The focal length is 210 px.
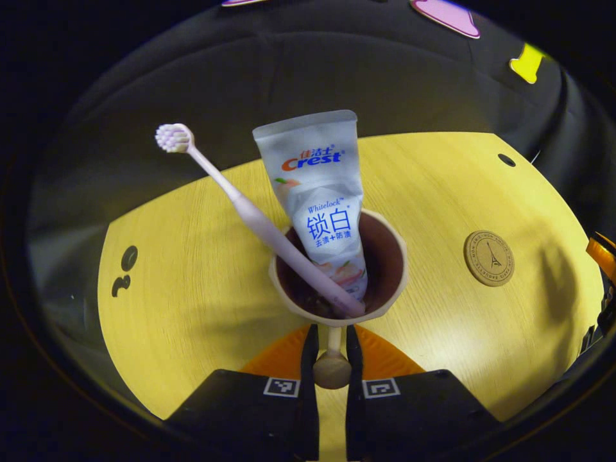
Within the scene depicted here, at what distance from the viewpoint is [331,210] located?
0.10 metres

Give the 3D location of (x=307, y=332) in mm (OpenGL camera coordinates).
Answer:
(-3, -80, -128)

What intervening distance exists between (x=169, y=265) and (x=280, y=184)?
23.4cm

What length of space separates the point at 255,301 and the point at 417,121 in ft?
1.38

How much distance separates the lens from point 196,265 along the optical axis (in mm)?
227

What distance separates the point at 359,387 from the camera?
59 mm

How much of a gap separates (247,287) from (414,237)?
0.20 meters

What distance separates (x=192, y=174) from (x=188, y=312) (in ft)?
0.78

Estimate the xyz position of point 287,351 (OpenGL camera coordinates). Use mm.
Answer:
(-14, -79, -99)

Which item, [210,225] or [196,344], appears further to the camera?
[210,225]

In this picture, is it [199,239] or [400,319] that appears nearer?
[400,319]

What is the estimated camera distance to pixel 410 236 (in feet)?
0.72

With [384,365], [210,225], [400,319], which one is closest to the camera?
[384,365]

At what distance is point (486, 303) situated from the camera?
157 mm

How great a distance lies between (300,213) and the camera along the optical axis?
106mm

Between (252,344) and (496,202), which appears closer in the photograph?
(252,344)

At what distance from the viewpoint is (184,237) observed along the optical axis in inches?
10.00

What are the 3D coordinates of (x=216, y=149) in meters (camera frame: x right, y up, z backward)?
(-0.135, 0.133, -0.255)

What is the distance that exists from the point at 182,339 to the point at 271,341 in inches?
4.49

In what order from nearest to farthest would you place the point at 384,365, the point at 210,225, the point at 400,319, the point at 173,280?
the point at 384,365 → the point at 400,319 → the point at 173,280 → the point at 210,225

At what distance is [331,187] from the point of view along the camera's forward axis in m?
0.10

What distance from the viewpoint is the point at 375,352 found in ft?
0.30
